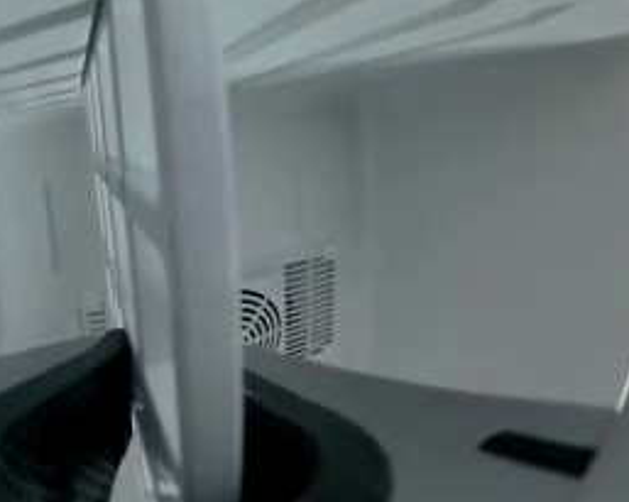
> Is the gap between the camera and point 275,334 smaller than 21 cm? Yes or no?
No
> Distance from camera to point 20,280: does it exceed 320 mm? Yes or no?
No
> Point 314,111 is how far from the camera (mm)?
Depth: 264 mm.
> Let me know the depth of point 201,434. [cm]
Around 6.6 cm.
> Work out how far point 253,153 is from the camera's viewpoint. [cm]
Roughly 24.2 cm from the viewpoint.
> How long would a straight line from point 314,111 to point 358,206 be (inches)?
Close to 3.4 in.
